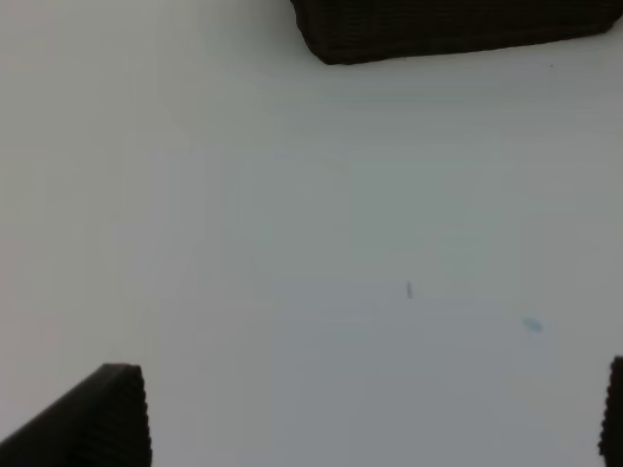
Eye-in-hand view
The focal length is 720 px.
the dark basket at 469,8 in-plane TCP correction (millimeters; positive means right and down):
+65, -17
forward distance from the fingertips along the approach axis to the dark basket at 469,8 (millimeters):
333
